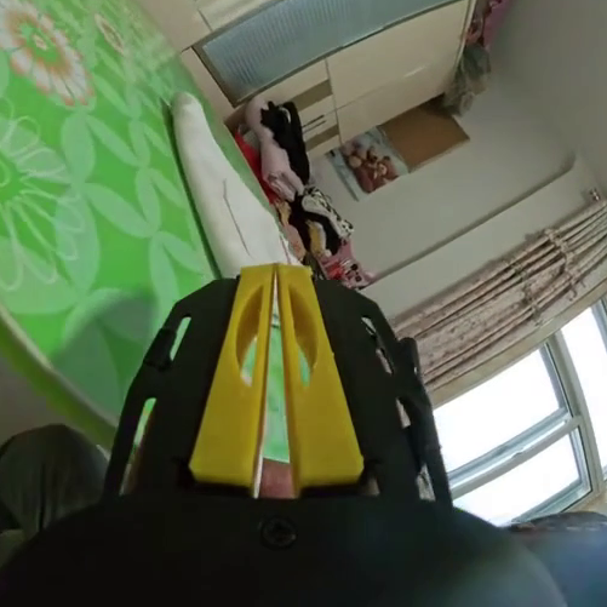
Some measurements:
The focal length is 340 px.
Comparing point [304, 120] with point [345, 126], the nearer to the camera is point [304, 120].
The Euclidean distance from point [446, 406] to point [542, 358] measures 1.10 metres.
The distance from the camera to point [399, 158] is 2.80 metres.
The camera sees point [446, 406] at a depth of 3.04 metres.
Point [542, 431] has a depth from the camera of 2.89 metres.
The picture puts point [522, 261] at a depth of 2.33 metres.
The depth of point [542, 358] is 2.96 metres.
